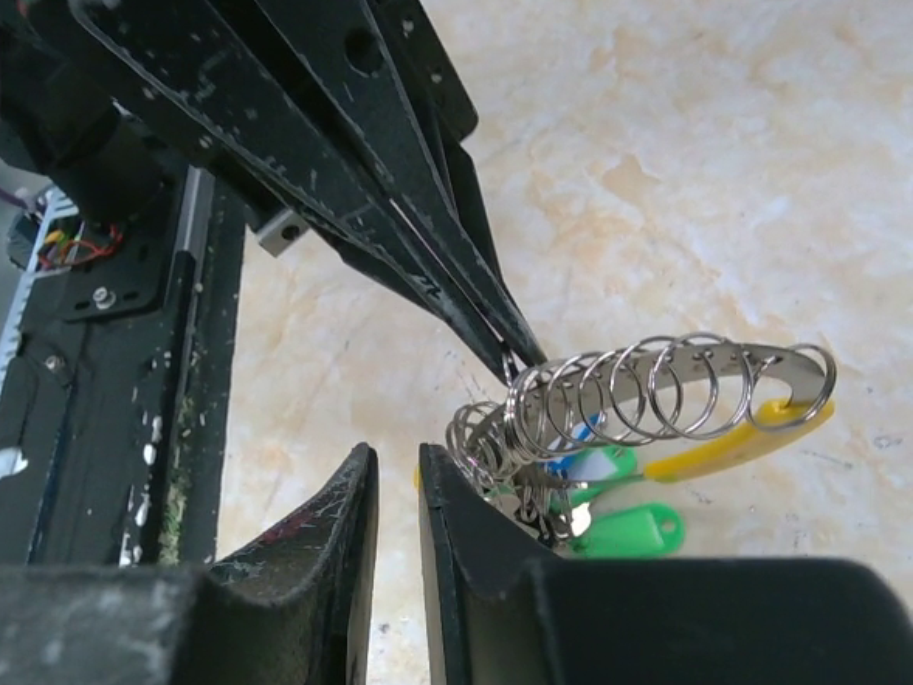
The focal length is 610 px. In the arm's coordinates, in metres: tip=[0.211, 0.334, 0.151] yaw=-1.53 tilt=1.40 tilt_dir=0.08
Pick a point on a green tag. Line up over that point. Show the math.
Green tag: pixel (642, 532)
Where the gripper would land: (465, 576)
Error right in the picture ≈ 0.077 m
Error up in the picture ≈ 0.014 m
Picture right, in the arm's axes = (cos(yaw), sin(yaw)) = (cos(-1.53), sin(-1.53)) = (0.041, -0.999)
Picture up, in the arm's axes = (-sin(yaw), cos(yaw)) = (0.999, 0.041)
Move = error right × picture right + error up × picture up = 0.077 × (0.041, -0.999) + 0.014 × (0.999, 0.041) = (0.017, -0.076) m
Target = tip + move = (0.211, 0.334) + (0.017, -0.076) = (0.228, 0.258) m
Length of the move = √(0.017² + (-0.076)²) = 0.078 m
Lined up before moving (within 0.02 m)? 0.078 ≥ 0.02, so no
